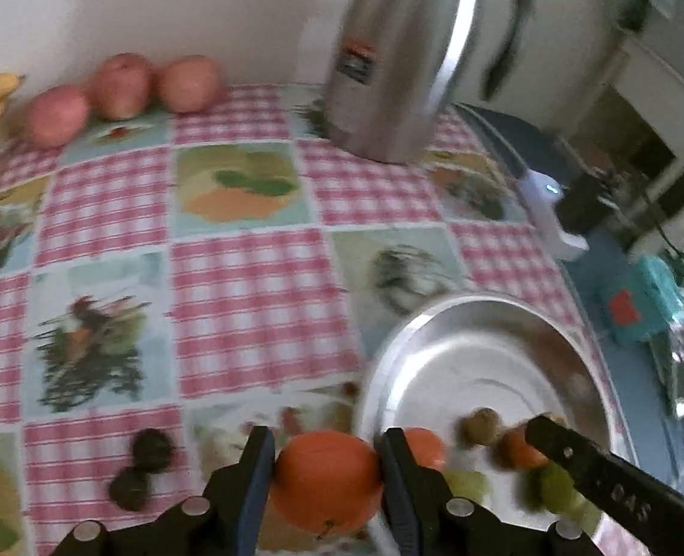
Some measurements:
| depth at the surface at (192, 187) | 11.6 inches. |
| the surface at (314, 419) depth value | 8.6 inches. |
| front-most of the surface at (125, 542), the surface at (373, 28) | The surface at (125, 542). |
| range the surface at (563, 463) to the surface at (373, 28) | 13.7 inches. |
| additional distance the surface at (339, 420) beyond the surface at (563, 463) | 3.1 inches. |
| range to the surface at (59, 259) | 9.1 inches. |
